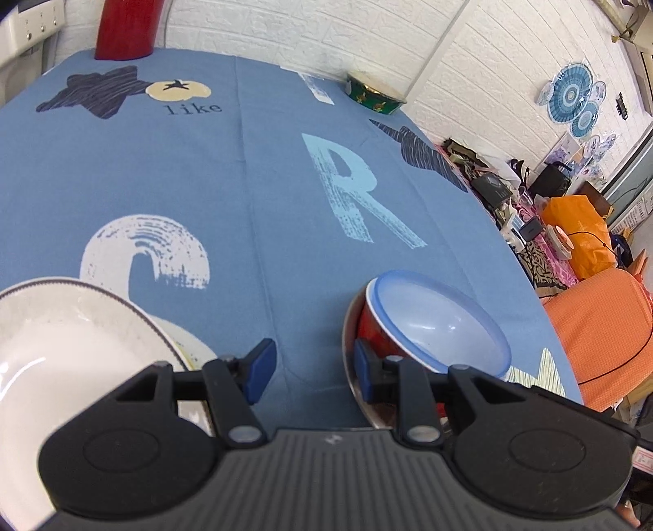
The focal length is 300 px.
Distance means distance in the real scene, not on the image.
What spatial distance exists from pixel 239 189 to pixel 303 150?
13.0 centimetres

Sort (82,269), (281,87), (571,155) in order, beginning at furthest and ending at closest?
1. (571,155)
2. (281,87)
3. (82,269)

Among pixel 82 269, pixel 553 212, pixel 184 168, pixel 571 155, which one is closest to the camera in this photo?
pixel 82 269

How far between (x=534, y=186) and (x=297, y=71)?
123.0cm

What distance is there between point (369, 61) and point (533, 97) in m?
0.67

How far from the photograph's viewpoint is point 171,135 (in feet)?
0.92

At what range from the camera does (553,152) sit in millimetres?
1077

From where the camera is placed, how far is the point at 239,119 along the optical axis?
1.169ft

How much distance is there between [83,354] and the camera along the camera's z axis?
120mm

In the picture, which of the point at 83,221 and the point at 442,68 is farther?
the point at 442,68

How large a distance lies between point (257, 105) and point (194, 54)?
296 millimetres

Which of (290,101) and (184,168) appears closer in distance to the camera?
(184,168)

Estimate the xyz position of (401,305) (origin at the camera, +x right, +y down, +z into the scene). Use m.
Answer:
(0.040, 0.021, 0.188)

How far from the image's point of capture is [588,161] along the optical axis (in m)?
1.18

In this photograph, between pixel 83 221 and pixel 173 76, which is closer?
pixel 83 221

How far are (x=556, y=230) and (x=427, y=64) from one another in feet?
2.32

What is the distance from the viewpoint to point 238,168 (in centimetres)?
29.2

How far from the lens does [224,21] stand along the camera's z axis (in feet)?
1.52

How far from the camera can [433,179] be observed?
1.638 feet

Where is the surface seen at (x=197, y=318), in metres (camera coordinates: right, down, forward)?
(-0.091, 0.030, 0.184)

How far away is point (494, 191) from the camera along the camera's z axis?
775 millimetres

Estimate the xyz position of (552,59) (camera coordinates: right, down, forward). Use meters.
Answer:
(0.762, -0.754, 0.668)

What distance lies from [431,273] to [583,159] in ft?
5.22
